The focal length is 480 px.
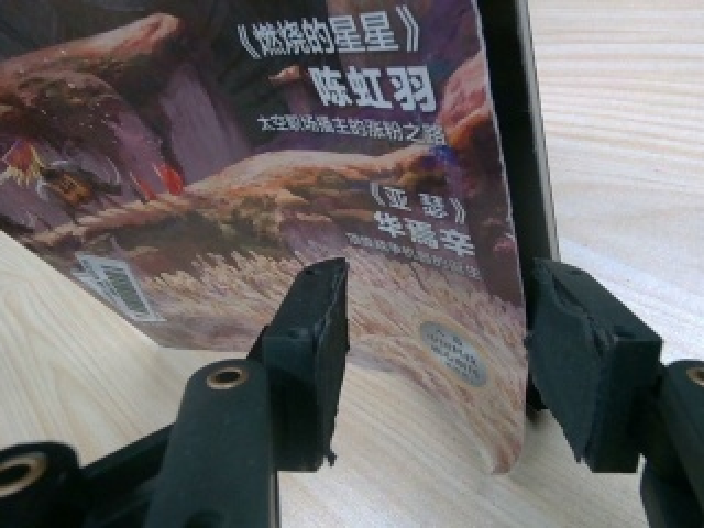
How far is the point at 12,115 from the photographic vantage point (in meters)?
0.138

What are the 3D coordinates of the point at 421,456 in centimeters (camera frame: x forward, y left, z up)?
(15.6, -2.3, -6.4)

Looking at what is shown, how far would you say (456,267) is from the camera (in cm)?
9.4

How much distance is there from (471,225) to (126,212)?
0.112m

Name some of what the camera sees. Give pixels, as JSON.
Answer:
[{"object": "cover", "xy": [260, 141]}]

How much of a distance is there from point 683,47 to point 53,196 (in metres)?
0.274

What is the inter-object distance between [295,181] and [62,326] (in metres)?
0.239

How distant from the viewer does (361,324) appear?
160 millimetres

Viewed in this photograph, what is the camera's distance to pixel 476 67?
0.062m

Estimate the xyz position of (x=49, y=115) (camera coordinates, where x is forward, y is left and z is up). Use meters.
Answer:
(0.133, 0.080, 0.039)

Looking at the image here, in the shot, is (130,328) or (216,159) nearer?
(216,159)

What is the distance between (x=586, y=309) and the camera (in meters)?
0.075

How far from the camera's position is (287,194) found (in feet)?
0.366

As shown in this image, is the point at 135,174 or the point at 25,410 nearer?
the point at 135,174

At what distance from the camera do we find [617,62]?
0.751ft

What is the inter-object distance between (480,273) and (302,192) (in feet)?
0.142

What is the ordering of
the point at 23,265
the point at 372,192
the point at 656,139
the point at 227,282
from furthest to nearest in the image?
the point at 23,265, the point at 656,139, the point at 227,282, the point at 372,192

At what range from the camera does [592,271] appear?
0.170 meters
